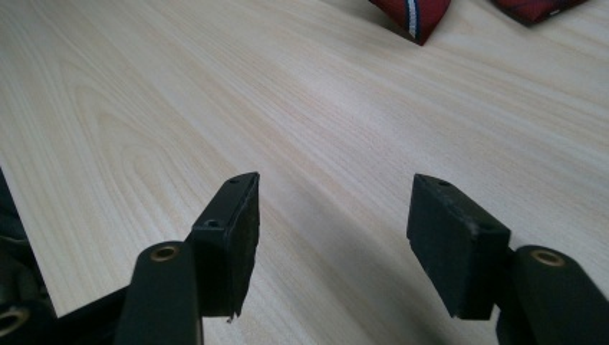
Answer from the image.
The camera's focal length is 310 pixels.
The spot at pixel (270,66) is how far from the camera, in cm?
approximately 18.1cm
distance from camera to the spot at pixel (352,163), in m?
approximately 0.142m
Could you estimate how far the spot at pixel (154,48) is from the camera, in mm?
approximately 217mm
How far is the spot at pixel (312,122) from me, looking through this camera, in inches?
approximately 6.2in
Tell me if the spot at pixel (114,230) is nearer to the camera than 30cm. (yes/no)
yes
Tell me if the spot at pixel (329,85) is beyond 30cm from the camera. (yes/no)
no
